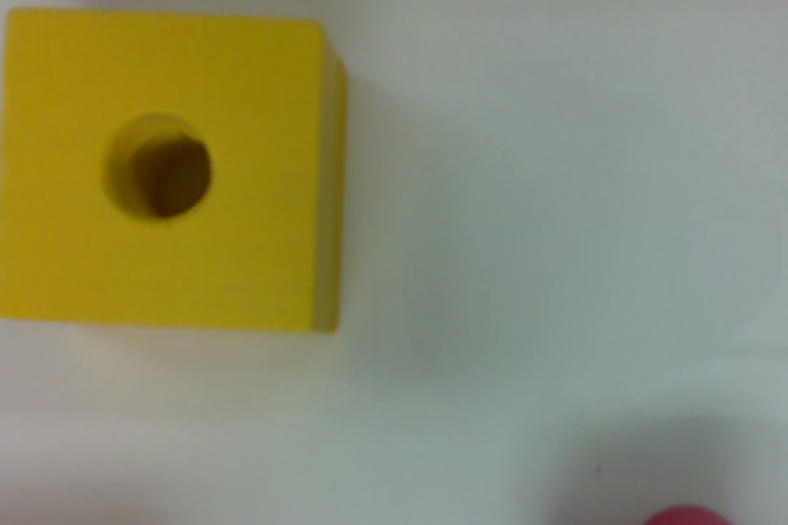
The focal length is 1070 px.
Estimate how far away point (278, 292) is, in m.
0.17
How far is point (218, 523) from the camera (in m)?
0.20
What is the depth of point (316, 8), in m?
0.20
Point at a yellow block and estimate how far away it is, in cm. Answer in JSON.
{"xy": [173, 183], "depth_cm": 19.4}
